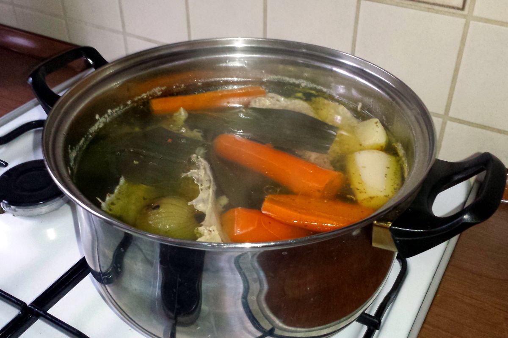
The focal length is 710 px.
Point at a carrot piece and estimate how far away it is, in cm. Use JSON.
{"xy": [279, 166], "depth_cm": 51.7}
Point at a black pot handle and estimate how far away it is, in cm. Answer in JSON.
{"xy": [443, 229], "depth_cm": 40.8}
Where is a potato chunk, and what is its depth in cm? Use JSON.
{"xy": [373, 177], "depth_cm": 50.9}
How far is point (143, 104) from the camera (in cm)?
57.5
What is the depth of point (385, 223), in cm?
40.4
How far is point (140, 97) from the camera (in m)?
0.57
